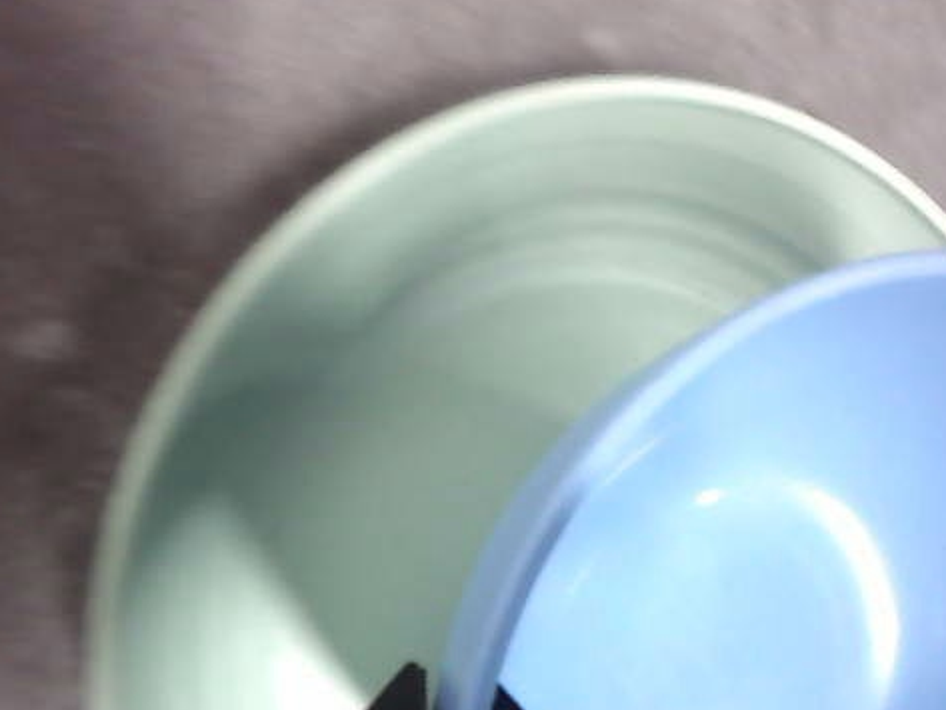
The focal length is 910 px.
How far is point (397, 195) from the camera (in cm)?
15.8
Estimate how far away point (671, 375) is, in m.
0.096
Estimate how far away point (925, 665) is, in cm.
15.8
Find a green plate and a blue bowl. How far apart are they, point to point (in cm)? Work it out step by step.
Green plate: at (357, 401), depth ≈ 17.1 cm
Blue bowl: at (775, 591), depth ≈ 15.4 cm
Offset across the image ≈ 8.0 cm
Depth offset = 17.1 - 15.4 = 1.7 cm
Straight-line distance = sqrt(offset across the image^2 + depth offset^2) = sqrt(8.0^2 + 1.7^2) = 8.2 cm
